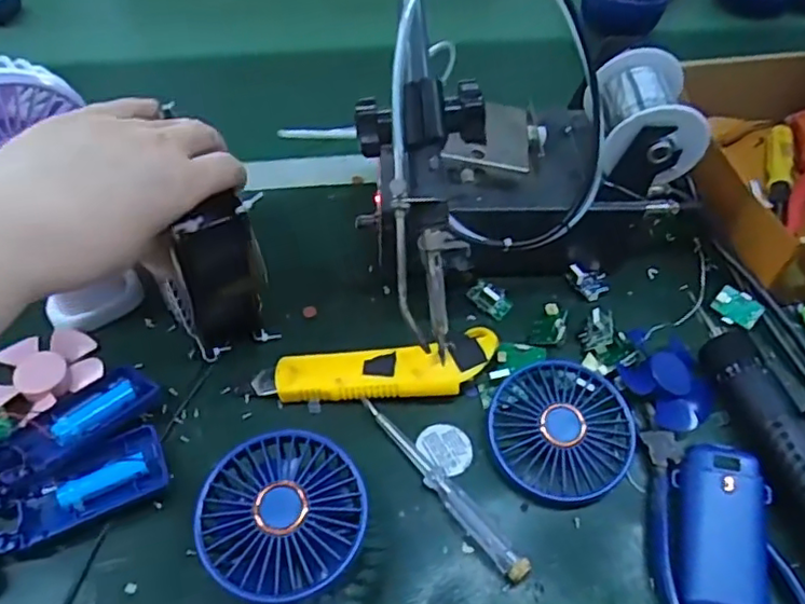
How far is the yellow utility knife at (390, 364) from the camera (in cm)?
42.0
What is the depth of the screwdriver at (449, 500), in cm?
38.1
